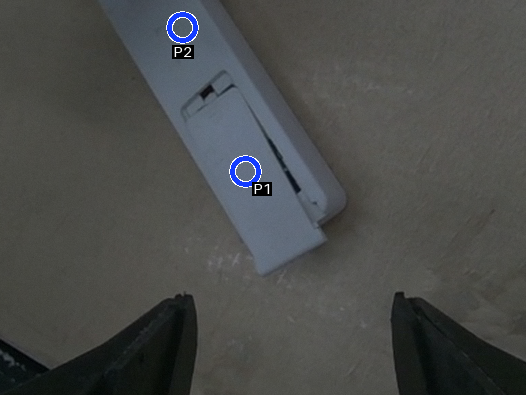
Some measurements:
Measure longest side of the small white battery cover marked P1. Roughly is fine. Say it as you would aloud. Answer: sixty-three millimetres
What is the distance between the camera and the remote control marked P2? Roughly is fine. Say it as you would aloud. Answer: two hundred ten millimetres
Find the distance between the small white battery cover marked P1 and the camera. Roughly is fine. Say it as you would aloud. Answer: two hundred two millimetres
